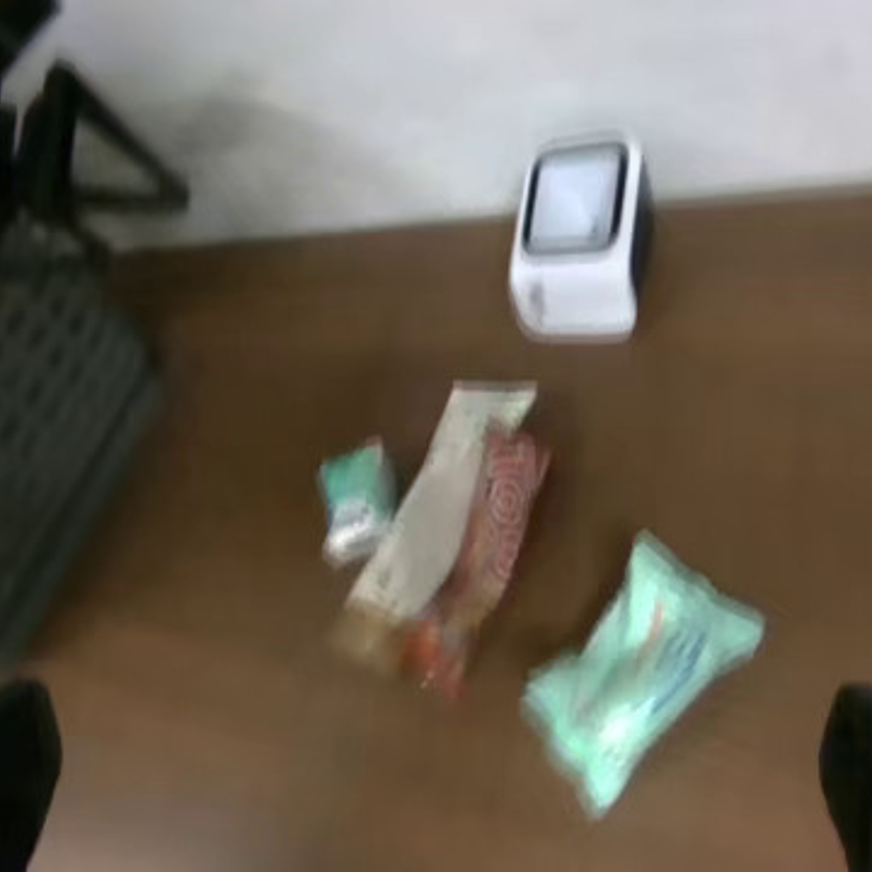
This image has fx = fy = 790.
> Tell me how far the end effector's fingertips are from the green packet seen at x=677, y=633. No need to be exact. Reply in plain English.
The gap is 0.33 m.
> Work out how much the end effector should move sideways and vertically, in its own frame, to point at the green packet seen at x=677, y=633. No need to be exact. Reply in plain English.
Move 0.12 m right and 0.18 m down.
